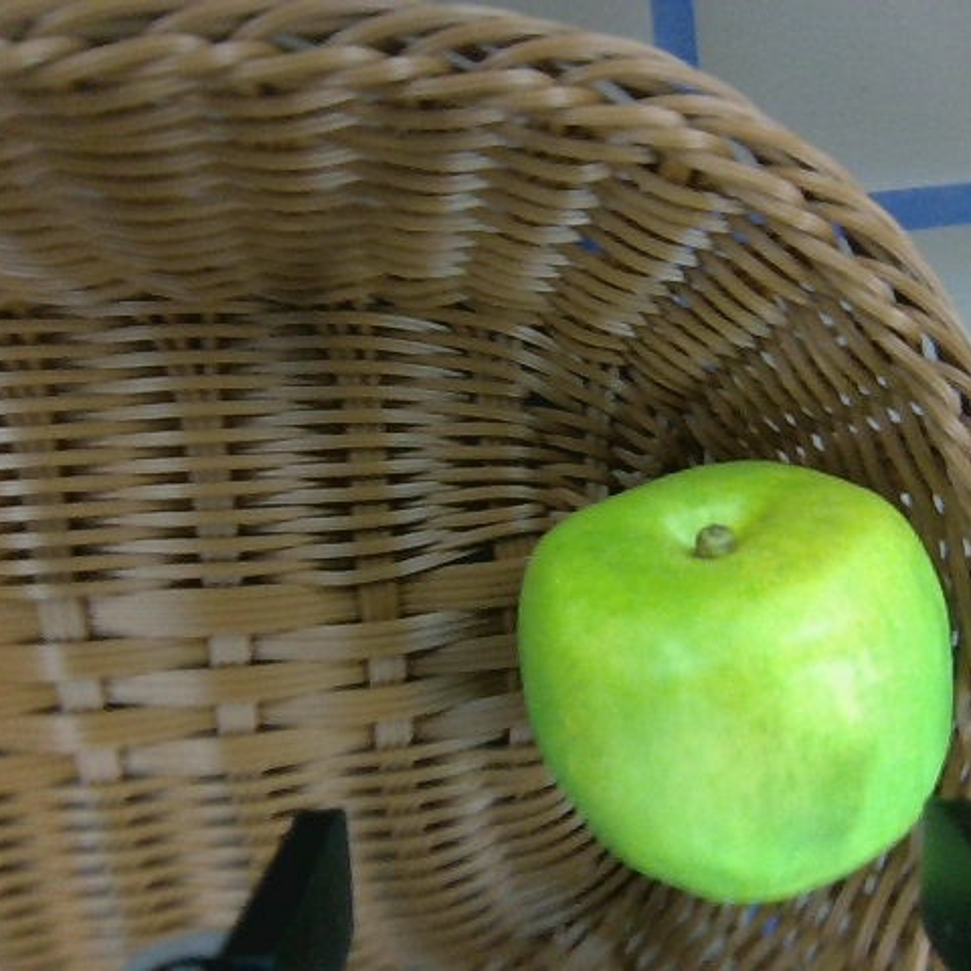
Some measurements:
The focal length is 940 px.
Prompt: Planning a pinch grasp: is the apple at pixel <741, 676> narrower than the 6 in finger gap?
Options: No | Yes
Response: Yes

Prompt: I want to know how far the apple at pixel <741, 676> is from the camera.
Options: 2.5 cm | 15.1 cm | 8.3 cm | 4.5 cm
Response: 15.1 cm

